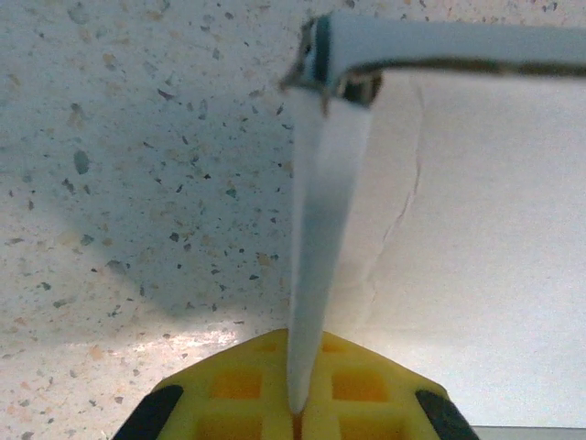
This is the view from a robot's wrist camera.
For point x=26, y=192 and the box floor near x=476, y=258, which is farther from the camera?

box floor near x=476, y=258

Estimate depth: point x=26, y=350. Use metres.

0.093

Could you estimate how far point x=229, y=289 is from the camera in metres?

0.107

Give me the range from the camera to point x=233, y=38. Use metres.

0.092

